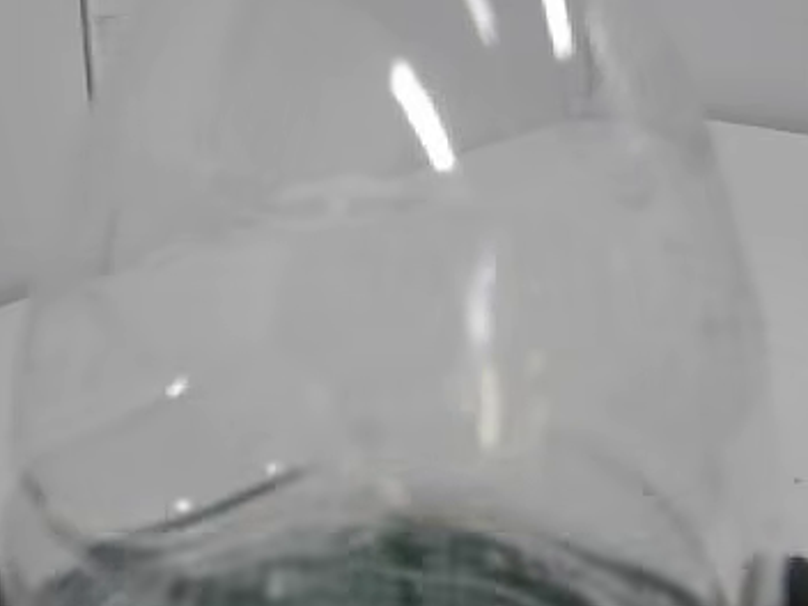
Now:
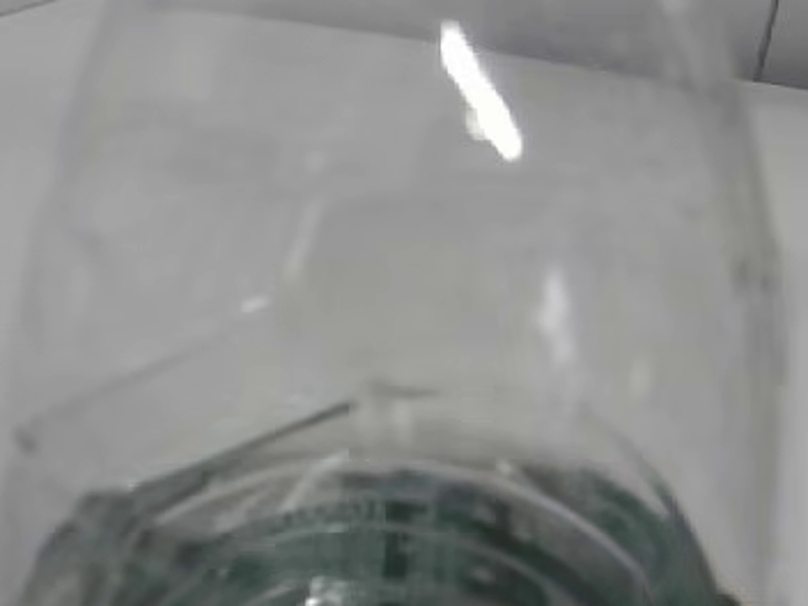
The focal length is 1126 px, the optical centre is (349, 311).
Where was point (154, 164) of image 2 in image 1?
[673, 314]
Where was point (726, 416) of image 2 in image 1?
out of view
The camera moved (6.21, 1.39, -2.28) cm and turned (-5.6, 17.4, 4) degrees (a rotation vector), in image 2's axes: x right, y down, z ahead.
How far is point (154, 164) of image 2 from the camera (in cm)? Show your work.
Same point in image 1: (673, 314)
Lens distortion: small
Without the rotation = (673, 314) rotated by (5.6, -17.4, -4) degrees = (319, 195)
Shift in x = 319 − 154 = 165 px
Pixels from centre = 319 − 349 = -30 px
Depth = (focal length × move right − pixels from centre × move ahead) / shift = (1126 × 6.21 − (-30) × (-2.28)) / 165 = (6992.46 − 68.4) / 165 = 6924.06 / 165 = 42.0 cm
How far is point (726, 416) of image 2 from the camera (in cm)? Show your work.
Same point in image 1: out of view, so can't triangulate
Depth by eye ≈ 32.7 cm
